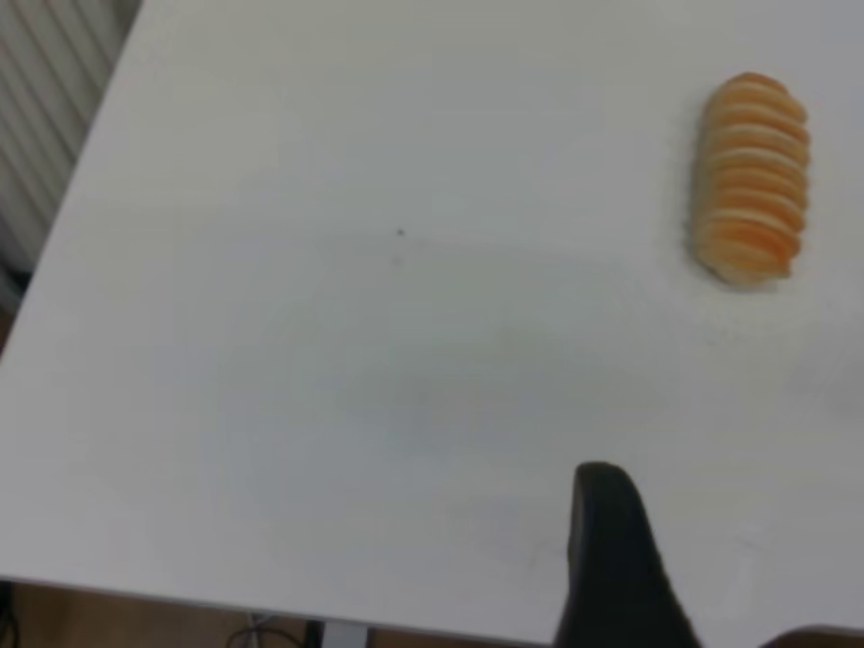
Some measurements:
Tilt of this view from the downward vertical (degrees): 28
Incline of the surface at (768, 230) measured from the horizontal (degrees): 16
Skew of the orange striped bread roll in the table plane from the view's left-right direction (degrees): 75
